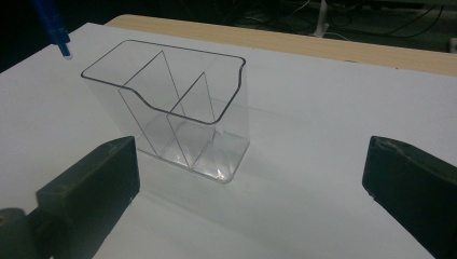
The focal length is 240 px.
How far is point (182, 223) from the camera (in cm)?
20.5
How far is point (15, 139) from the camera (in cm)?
30.0
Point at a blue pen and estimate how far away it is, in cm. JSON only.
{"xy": [46, 11], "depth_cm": 14.7}
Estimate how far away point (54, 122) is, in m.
0.32
